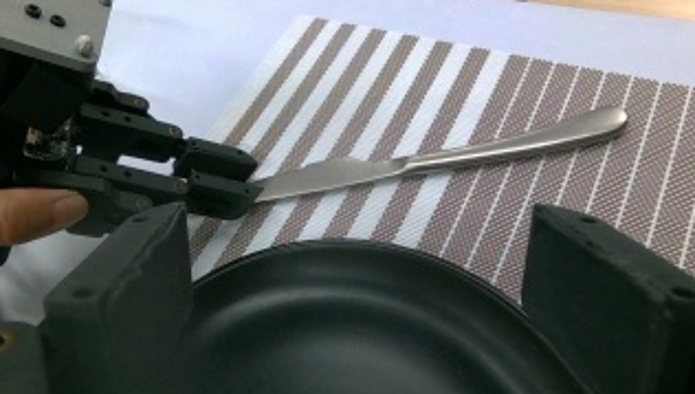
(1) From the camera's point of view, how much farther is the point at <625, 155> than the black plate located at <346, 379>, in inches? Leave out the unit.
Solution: 1.5
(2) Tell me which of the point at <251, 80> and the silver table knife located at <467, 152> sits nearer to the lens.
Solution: silver table knife located at <467, 152>
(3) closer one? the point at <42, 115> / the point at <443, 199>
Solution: point at <42, 115>
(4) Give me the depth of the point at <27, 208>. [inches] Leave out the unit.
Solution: 6.5
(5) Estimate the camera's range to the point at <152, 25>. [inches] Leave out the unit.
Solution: 14.8
